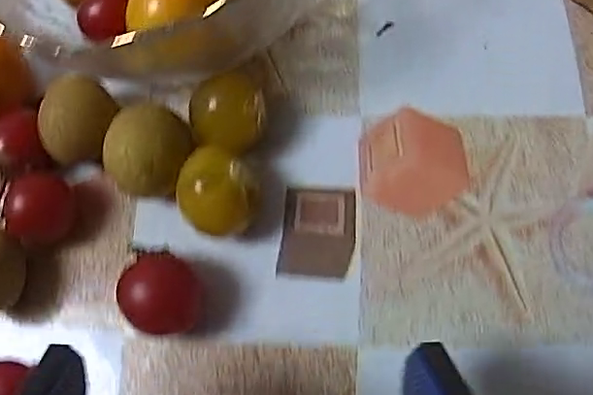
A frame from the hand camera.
Q1. To slide the red cherry tomato at pixel x=157, y=287 away from the centre of the photo, which side of it should I push, left or right?
A1. Right

Q2. Someone directly behind the camera, looking where it looks, wants to face the red cherry tomato at pixel x=157, y=287. Should they turn left or right?
A2. Left

